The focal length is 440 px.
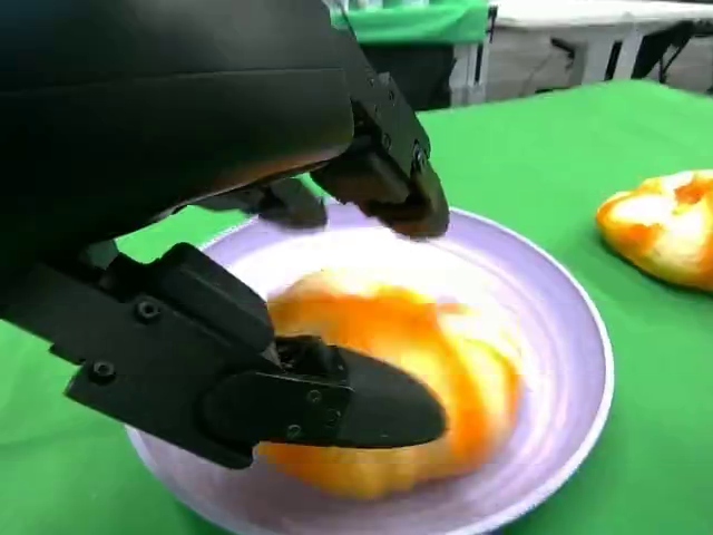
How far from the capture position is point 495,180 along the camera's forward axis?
37.0cm

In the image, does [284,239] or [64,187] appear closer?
[64,187]

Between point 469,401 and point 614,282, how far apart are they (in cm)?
15.6

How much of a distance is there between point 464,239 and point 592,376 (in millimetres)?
109

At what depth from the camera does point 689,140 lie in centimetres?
43.1

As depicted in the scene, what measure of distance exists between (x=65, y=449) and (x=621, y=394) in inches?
8.81

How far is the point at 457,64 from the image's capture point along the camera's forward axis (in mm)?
850

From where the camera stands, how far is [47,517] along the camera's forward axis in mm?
148

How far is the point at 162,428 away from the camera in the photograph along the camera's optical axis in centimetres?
8.0

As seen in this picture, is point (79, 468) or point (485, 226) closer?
point (79, 468)

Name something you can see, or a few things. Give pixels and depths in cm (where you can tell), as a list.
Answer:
- plate (574, 333): 18.7 cm
- bread (457, 368)

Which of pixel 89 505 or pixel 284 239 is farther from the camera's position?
pixel 284 239

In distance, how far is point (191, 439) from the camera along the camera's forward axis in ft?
0.270

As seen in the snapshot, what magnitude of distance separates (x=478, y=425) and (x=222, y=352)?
0.089 m

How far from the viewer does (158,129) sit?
0.060 m

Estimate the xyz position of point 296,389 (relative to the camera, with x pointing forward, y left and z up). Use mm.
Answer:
(86, 13, -24)

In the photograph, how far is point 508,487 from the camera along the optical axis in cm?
14.2

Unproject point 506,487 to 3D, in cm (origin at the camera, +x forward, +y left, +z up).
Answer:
(14.3, -4.7, -7.2)
